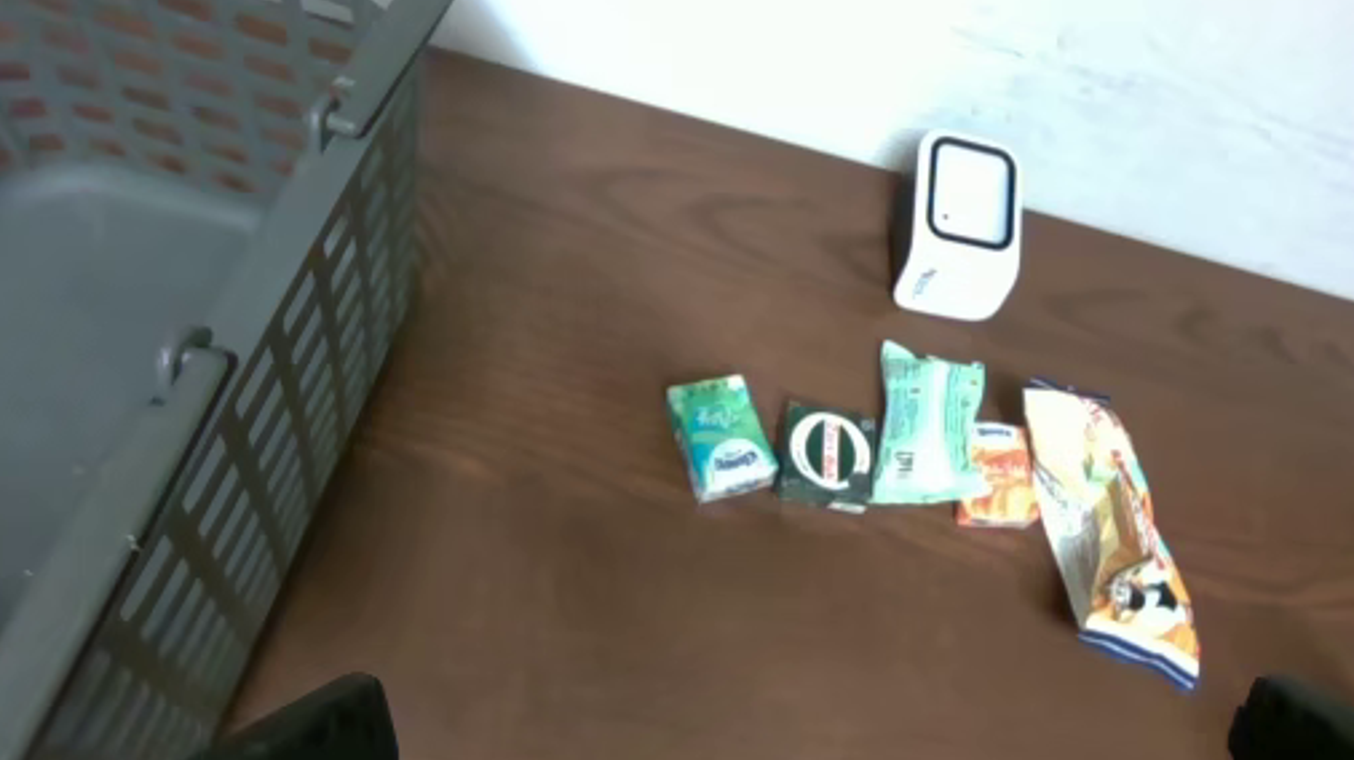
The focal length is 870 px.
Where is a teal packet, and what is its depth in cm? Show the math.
Location: (713, 418)
Endpoints: (703, 382), (740, 493)
Span in the image = √((740 − 703)² + (493 − 382)²) = 117 px
Real span ≈ 7.8 cm
Distance = focal length × real span ÷ span in the image = 870 × 7.8 ÷ 117 = 58.0 cm
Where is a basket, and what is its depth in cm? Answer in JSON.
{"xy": [185, 81], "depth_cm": 47.3}
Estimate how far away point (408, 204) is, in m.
0.44
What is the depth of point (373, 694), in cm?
9.6
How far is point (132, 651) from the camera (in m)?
0.27
